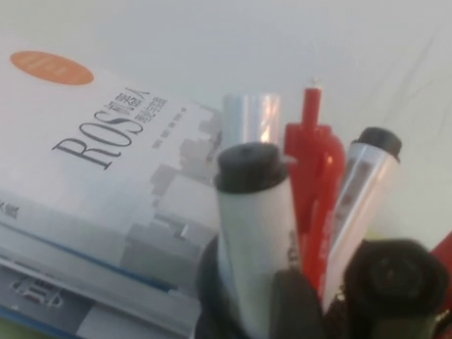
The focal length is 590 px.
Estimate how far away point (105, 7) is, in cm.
45.8
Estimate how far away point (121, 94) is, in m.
0.365
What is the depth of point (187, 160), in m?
0.308
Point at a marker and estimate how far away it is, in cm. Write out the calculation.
Position in the image: (252, 184)
Endpoints: (227, 250), (296, 240)
Span in the image = √((296 − 227)² + (250 − 240)²) = 70 px
Real span ≈ 1.5 cm
Depth = focal length × real span / span in the image = 590 × 1.5 / 70 = 12.6 cm
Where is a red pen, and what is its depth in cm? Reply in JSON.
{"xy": [316, 150], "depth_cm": 14.6}
